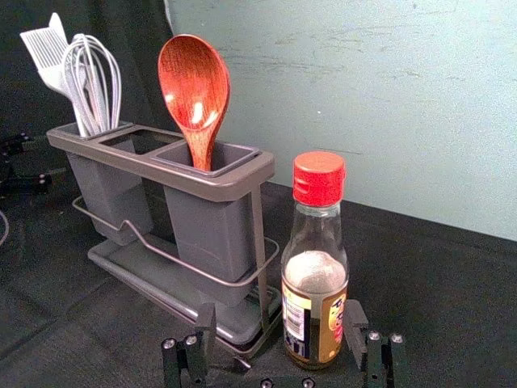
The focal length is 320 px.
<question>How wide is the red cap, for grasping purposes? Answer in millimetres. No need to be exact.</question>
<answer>28</answer>
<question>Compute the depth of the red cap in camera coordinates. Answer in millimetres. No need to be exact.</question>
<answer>174</answer>
